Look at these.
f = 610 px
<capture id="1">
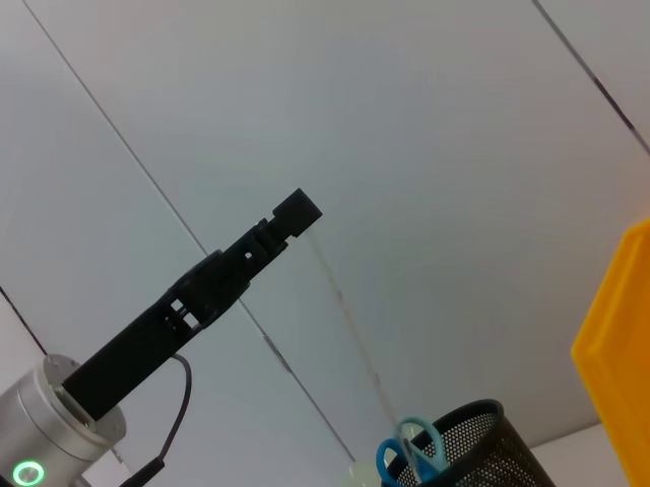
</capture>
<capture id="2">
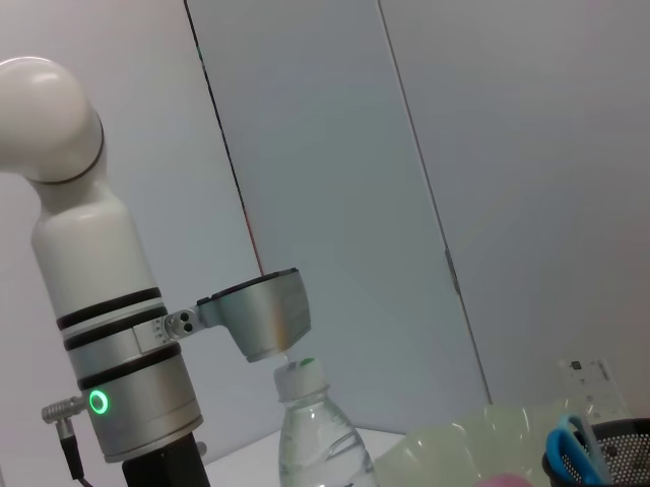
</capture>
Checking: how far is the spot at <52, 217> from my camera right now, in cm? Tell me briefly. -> Approximately 35.2 centimeters.
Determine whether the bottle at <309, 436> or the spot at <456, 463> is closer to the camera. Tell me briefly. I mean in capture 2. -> The bottle at <309, 436>, by the look of it.
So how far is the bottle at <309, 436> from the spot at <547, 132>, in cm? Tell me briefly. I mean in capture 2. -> It's about 30.9 centimeters.
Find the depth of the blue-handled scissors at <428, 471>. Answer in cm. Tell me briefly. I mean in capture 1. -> Somewhere near 36.2 centimeters.
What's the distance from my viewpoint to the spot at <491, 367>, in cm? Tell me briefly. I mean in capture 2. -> Somewhere near 61.5 centimeters.
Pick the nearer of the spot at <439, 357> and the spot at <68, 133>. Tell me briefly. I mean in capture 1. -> It's the spot at <439, 357>.
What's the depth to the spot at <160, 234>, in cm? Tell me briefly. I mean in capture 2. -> I'd say 86.9 centimeters.
